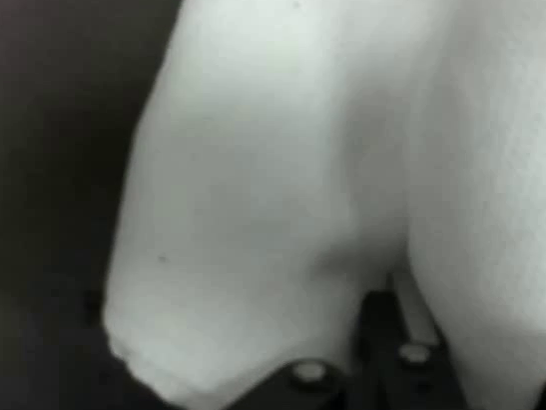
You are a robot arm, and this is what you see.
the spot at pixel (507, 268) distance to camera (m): 0.13
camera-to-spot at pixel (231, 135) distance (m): 0.15
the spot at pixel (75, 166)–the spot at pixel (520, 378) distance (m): 0.10
